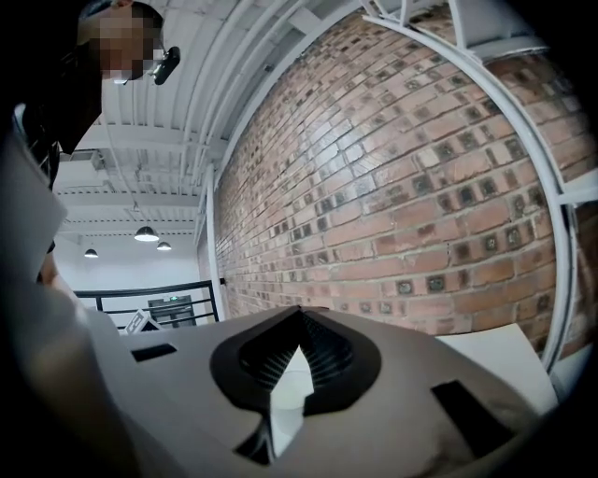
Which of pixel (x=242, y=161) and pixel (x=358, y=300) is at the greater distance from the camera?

pixel (x=242, y=161)

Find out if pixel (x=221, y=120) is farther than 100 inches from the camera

No

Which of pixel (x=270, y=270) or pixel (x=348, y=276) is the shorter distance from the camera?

pixel (x=348, y=276)

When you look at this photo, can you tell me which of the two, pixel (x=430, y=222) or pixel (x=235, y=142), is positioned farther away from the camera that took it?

pixel (x=235, y=142)

